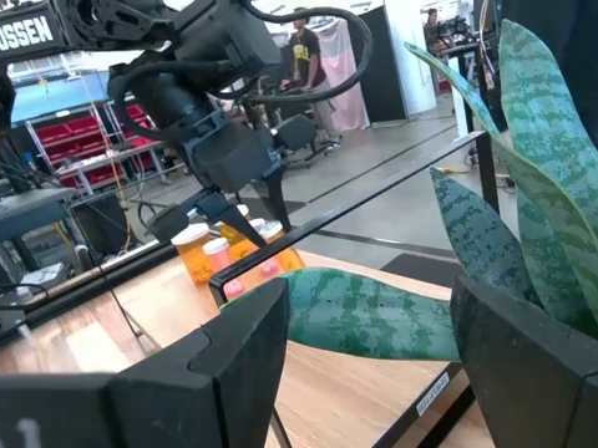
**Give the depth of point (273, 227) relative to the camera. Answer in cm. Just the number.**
44.2

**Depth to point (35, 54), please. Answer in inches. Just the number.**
15.9

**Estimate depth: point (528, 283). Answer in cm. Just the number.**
15.6

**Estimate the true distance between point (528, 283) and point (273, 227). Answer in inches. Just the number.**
12.3

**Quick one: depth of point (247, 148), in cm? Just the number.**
35.5

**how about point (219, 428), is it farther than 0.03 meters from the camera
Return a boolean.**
true

